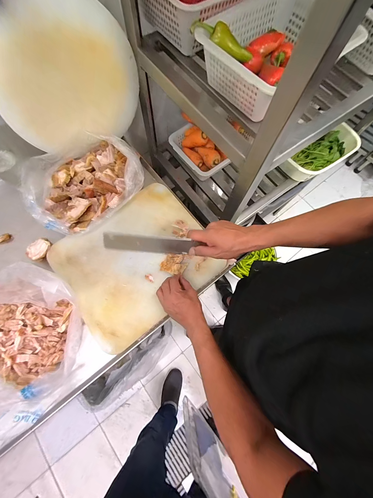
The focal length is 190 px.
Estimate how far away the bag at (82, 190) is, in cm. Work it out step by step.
Edge pixels: (26, 207), (140, 161)
Physical size ≈ 35.5 cm
Size in pixels = √((140 - 26)² + (207 - 161)²) = 123 px
Distance from the camera = focal length × physical size / size in pixels = 190 × 35.5 / 123 = 54.8 cm
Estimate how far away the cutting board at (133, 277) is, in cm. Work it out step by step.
Edge pixels: (78, 310), (194, 219)
Physical size ≈ 40.4 cm
Size in pixels = √((194 - 78)² + (310 - 219)²) = 147 px
Distance from the camera = focal length × physical size / size in pixels = 190 × 40.4 / 147 = 52.2 cm
